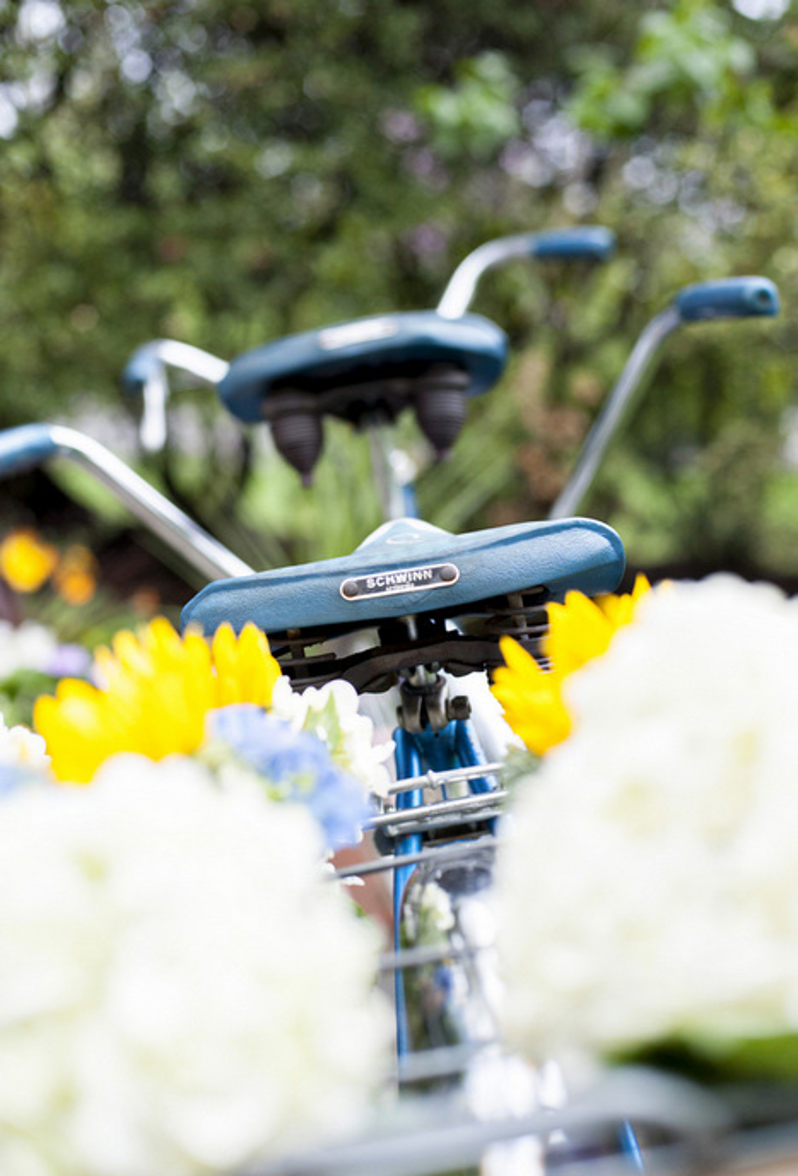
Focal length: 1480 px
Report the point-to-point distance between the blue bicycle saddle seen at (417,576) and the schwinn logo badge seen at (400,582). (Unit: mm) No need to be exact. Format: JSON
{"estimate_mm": 8}

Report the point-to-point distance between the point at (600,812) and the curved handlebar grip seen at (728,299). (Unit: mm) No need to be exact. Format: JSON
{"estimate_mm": 632}

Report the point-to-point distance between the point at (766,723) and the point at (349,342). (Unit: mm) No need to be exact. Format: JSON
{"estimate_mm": 461}

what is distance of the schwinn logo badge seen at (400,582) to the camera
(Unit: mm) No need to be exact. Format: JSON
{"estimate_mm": 701}

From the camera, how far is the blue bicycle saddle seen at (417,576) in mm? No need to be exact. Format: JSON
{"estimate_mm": 701}

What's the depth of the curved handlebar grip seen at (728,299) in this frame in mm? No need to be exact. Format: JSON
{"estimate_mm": 1026}

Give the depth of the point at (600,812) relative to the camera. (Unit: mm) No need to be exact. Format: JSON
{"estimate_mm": 479}

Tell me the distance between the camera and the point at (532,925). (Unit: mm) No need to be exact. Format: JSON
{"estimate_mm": 474}

